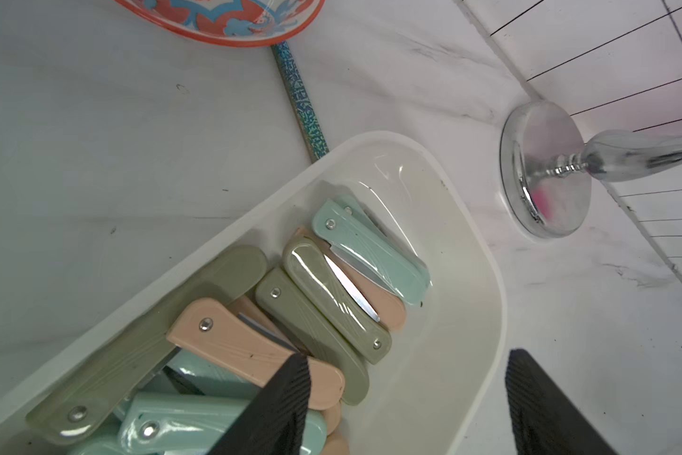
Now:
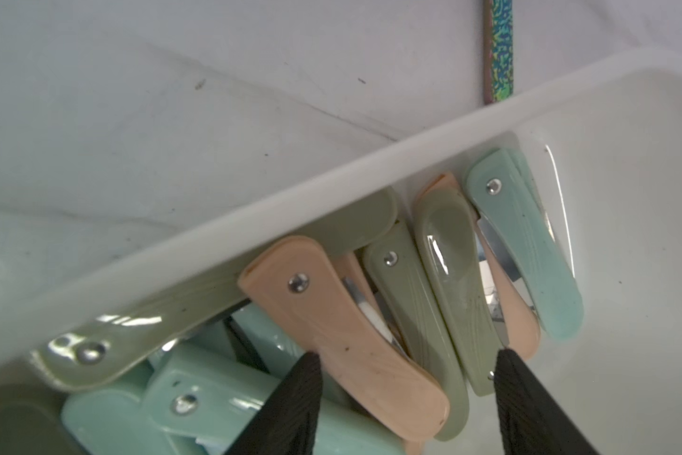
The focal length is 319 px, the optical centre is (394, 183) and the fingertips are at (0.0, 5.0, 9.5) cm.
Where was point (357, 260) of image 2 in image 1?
[252, 301]
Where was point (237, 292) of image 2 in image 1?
[169, 345]
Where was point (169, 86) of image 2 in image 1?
[93, 237]
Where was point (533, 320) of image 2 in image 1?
[398, 301]
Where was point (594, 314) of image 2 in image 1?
[441, 282]
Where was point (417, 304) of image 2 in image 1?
[305, 318]
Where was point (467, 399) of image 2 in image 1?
[365, 372]
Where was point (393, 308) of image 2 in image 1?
[290, 327]
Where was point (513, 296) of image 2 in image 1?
[376, 290]
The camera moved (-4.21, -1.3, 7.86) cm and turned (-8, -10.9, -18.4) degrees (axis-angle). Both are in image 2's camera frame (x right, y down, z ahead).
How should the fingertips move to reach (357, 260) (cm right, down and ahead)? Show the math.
In image 1: (252, 301)
Lens distortion: small
With the camera's turn undone = (252, 301) rotated by (8, 10.9, 18.4) degrees = (302, 211)
Shift in x = 302 − 357 = -55 px
Pixels from centre = 302 − 394 = -92 px
Depth = (focal length × move right − pixels from centre × move ahead) / shift = (319 × (-4.21) − (-92) × 7.86) / (-55) = (-1342.99 − (-723.12)) / (-55) = -619.87 / (-55) = 11.3 cm
Right of the camera ≈ -1.3 cm
Down from the camera ≈ 2.5 cm
From the fingertips = (right, down, depth) − fingertips = (-1.3, 2.5, 11.3) − (0.0, 5.0, 9.5) = (-1.3, -2.5, 1.8) cm
Between the fingers? no
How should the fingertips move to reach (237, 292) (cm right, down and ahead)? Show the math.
In image 1: (169, 345)
Lens distortion: small, but non-square pixels can throw off triangulation
Depth by eye ≈ 9.6 cm
Right of the camera ≈ -4.8 cm
Down from the camera ≈ 3.1 cm
From the fingertips = (right, down, depth) − fingertips = (-4.8, 3.1, 9.6) − (0.0, 5.0, 9.5) = (-4.8, -1.9, 0.1) cm
Between the fingers? maybe
